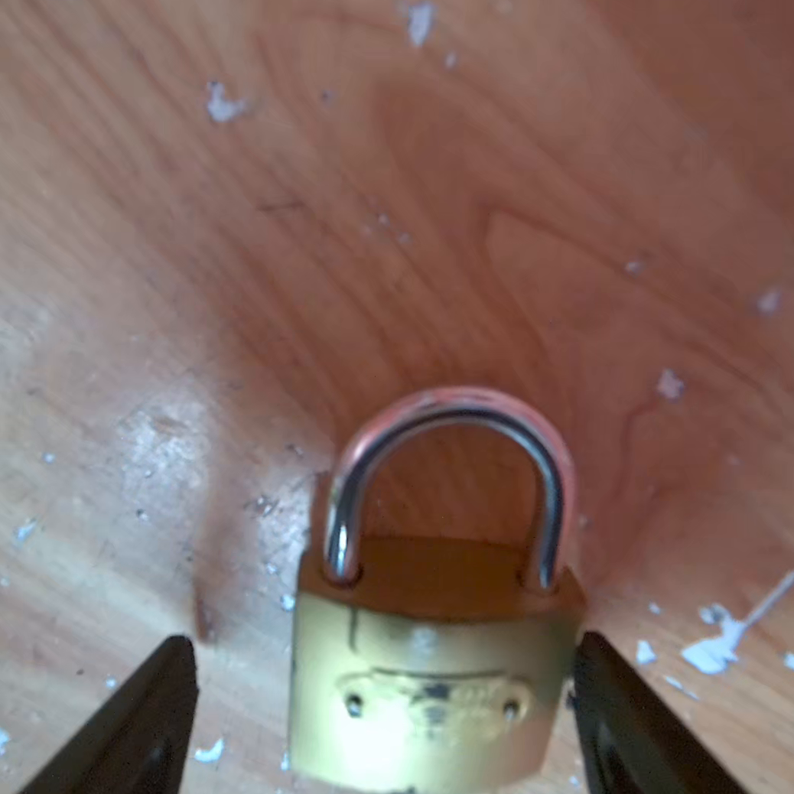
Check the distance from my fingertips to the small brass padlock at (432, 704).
Measured from the fingertips, the small brass padlock at (432, 704) is 1.5 cm away.
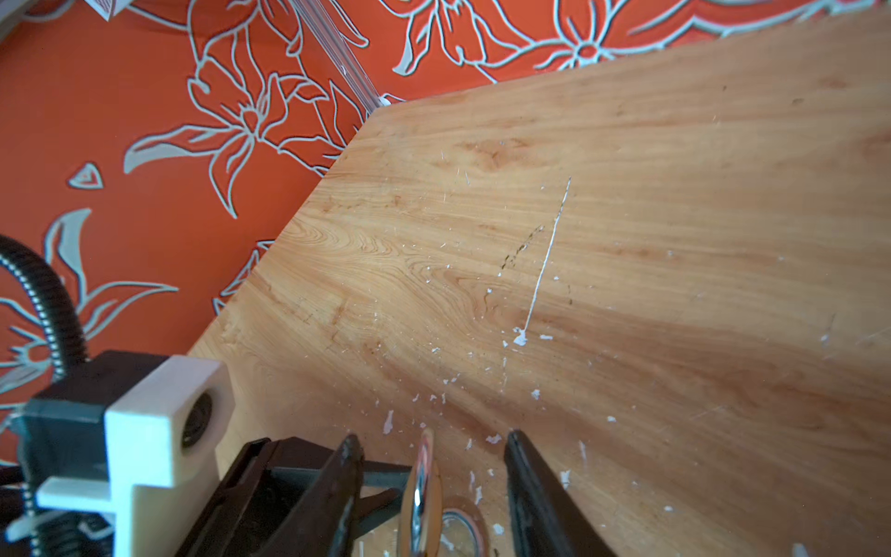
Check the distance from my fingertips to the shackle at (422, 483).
Measured from the fingertips, the shackle at (422, 483) is 2.0 cm away.
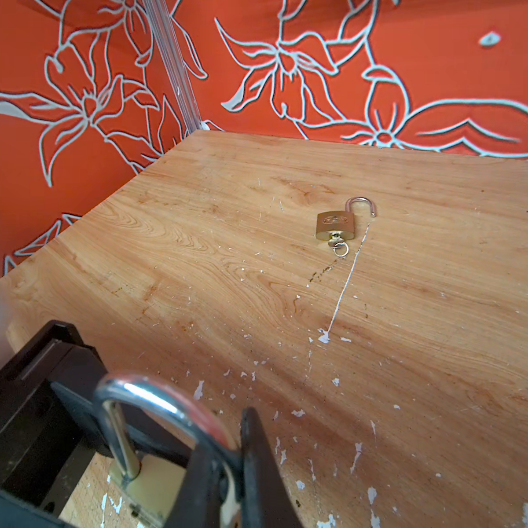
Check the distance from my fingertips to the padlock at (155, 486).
Measured from the fingertips, the padlock at (155, 486) is 4.8 cm away.
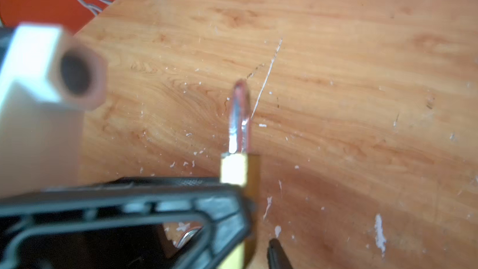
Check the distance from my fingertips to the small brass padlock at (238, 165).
Measured from the fingertips, the small brass padlock at (238, 165) is 4.6 cm away.
